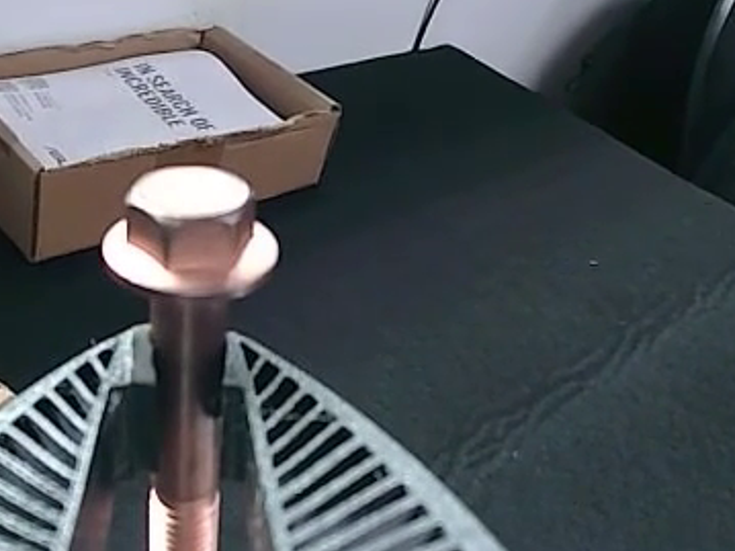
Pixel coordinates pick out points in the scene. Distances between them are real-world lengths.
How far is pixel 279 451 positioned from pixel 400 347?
44.4 centimetres

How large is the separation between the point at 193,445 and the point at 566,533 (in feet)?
1.201

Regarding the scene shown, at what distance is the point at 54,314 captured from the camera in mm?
488

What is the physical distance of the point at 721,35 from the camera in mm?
1101

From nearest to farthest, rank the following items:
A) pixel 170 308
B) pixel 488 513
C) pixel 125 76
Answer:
pixel 170 308
pixel 488 513
pixel 125 76

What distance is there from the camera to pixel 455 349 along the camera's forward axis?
0.565 metres

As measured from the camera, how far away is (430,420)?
1.653 feet

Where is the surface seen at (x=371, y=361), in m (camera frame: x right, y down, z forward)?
(0.002, 0.048, 0.531)

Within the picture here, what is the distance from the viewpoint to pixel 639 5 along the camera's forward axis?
1.235 m

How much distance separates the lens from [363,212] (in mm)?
669

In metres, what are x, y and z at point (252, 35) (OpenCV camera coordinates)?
(-0.093, -0.197, 0.749)

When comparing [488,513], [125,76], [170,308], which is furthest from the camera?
[125,76]

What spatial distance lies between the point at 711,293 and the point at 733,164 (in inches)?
18.47

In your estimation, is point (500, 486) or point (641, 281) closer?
point (500, 486)

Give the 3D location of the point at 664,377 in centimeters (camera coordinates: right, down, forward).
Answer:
(18.3, 6.3, 61.2)

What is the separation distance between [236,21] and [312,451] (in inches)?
26.13

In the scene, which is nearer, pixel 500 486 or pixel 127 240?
pixel 127 240

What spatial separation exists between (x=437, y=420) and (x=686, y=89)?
2.644 ft

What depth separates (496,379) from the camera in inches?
21.73

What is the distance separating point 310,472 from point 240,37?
67.6 centimetres

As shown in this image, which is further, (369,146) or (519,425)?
(369,146)

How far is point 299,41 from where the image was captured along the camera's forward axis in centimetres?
79.9

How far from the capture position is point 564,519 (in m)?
0.476
